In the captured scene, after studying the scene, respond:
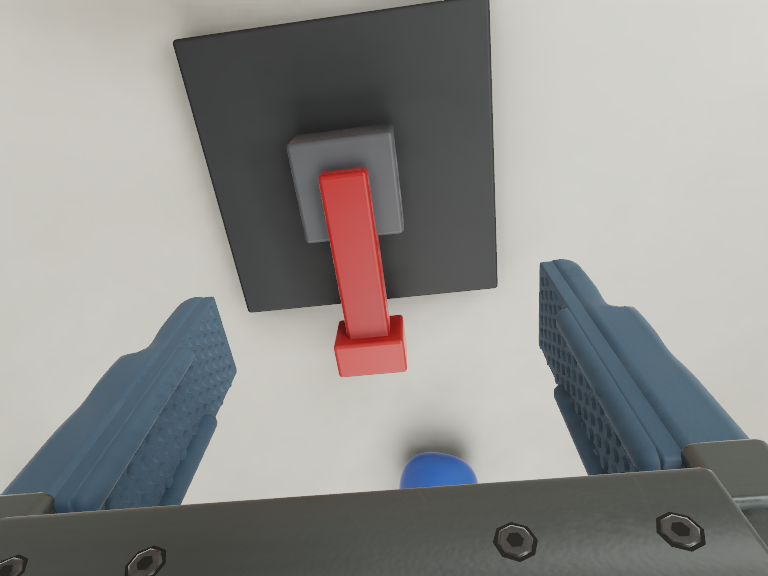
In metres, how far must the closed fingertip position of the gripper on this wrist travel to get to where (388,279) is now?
0.128

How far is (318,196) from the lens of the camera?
0.235m

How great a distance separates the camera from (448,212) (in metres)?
0.262

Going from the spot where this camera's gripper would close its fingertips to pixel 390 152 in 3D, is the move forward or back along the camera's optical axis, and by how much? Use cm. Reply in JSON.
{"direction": "forward", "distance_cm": 7.2}

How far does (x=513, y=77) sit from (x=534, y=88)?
0.040ft

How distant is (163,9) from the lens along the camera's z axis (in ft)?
0.792

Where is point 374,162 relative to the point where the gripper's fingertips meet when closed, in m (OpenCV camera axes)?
(-0.003, -0.066, 0.074)

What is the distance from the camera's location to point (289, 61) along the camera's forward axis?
0.232 metres

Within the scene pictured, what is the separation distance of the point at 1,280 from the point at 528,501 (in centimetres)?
35.5

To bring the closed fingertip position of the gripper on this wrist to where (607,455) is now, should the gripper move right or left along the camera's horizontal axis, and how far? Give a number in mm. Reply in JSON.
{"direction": "right", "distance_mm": 47}

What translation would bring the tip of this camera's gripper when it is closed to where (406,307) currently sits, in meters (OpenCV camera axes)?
(0.015, 0.002, 0.158)

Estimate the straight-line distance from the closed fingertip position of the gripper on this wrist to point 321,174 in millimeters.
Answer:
98

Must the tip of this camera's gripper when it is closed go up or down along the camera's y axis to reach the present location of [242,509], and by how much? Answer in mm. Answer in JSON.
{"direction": "down", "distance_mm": 19}

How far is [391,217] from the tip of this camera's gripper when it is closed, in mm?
95

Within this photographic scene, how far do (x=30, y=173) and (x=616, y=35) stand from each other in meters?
0.314

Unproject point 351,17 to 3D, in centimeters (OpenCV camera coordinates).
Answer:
(-1.4, -12.0, 22.3)

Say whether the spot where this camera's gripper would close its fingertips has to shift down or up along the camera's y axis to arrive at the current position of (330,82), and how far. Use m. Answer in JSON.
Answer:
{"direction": "up", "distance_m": 0.105}

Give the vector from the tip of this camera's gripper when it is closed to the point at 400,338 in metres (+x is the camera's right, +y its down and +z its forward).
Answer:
(0.010, 0.016, 0.102)

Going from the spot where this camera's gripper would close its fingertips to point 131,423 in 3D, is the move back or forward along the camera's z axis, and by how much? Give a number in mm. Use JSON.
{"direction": "back", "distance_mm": 52}

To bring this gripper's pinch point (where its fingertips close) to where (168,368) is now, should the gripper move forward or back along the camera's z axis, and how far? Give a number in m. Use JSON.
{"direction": "back", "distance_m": 0.035}
